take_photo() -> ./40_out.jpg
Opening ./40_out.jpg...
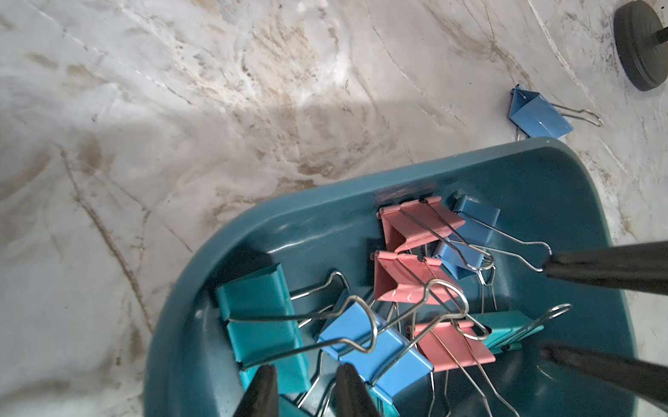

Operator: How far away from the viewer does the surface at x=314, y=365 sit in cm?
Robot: roughly 15.0 centimeters
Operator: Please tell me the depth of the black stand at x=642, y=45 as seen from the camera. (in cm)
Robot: roughly 40.3 centimeters
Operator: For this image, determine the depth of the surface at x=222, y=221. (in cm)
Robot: roughly 13.8 centimeters
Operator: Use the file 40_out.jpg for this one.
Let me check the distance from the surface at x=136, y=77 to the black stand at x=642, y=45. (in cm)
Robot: roughly 56.9 centimeters
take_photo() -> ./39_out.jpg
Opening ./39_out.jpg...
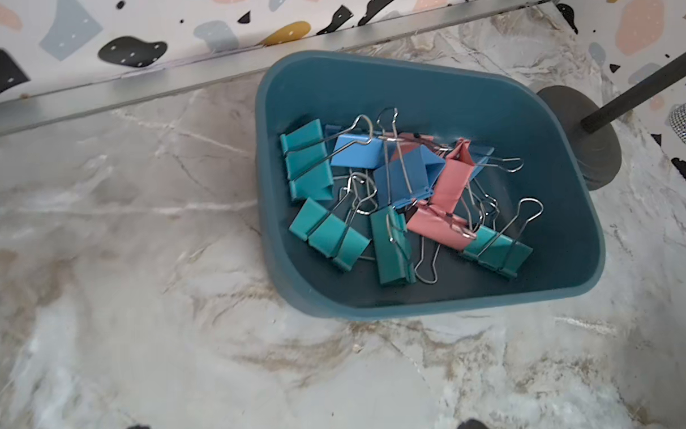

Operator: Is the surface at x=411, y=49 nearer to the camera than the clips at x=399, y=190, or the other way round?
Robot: the clips at x=399, y=190
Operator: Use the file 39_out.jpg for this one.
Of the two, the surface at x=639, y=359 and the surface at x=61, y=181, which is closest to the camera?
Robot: the surface at x=61, y=181
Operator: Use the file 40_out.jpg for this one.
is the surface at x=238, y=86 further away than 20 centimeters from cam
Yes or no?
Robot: no
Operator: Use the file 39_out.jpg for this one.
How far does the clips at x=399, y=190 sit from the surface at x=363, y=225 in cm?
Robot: roughly 3.7 centimeters
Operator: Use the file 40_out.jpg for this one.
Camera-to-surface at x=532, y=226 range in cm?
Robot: roughly 20.3 centimeters
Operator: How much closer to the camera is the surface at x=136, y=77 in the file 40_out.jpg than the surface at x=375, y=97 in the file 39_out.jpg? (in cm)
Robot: 16.2 centimeters
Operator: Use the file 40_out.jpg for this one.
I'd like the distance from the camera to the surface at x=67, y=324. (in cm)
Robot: roughly 10.4 centimeters
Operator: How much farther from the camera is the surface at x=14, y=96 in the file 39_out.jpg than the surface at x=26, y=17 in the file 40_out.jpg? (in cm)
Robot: 13.4 centimeters
